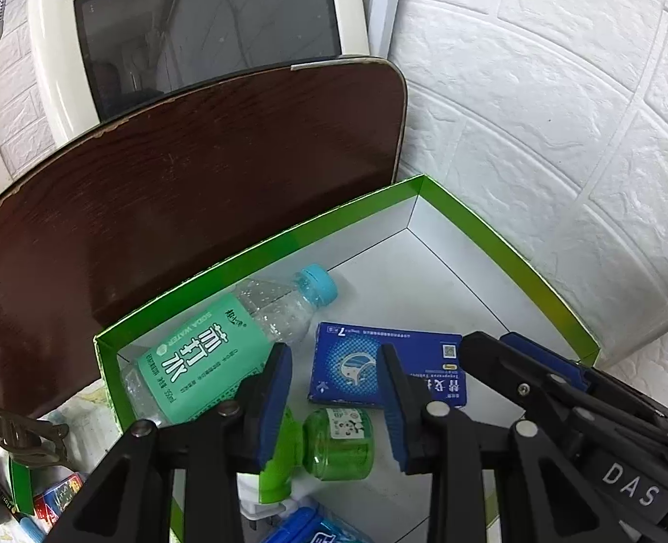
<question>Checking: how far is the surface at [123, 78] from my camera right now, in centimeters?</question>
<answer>9.9</answer>
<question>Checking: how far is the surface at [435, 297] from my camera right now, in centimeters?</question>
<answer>24.0</answer>
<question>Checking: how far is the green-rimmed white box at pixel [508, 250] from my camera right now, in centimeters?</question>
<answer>19.2</answer>
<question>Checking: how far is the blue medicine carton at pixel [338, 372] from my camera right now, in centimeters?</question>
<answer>18.1</answer>
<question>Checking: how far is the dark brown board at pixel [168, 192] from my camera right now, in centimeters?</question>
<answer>12.3</answer>
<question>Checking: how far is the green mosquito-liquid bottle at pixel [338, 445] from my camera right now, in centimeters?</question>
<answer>13.2</answer>
